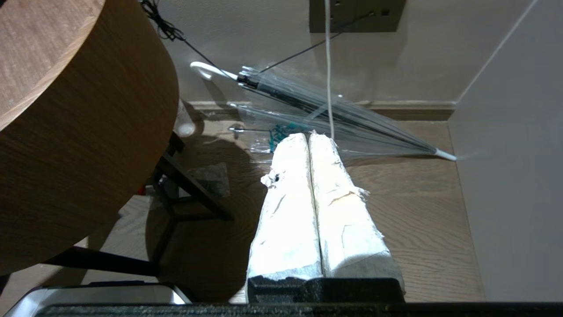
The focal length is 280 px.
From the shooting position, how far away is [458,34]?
55.0cm

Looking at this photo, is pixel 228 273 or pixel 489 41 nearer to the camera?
pixel 489 41

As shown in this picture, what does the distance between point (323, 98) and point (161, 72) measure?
44.5cm

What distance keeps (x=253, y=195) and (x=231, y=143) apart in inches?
7.10

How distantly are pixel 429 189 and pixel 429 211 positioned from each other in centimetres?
5.8

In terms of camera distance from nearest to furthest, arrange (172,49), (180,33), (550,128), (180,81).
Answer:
(550,128)
(180,33)
(172,49)
(180,81)

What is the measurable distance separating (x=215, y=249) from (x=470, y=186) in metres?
0.653

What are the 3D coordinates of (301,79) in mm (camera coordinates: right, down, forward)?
(46, -213, 704)

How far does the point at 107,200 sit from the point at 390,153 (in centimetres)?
66.5

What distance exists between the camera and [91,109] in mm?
235

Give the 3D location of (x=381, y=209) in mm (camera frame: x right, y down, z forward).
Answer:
(255, 117, 727)

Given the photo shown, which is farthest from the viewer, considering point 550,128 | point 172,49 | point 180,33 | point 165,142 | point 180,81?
point 180,81

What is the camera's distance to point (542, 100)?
1.507 ft

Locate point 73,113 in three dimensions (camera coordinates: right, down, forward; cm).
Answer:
(-16.6, -4.0, 22.1)

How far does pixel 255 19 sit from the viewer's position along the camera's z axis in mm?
552

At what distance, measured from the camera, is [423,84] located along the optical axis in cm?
69.6

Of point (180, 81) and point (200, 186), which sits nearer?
point (200, 186)

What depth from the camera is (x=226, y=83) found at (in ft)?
2.406

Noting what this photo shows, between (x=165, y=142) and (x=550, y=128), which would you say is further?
(x=550, y=128)

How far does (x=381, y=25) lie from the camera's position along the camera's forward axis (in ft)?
1.773

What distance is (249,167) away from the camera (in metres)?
0.807

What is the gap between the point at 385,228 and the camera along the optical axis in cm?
70.9

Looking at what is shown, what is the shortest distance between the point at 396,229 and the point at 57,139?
27.26 inches
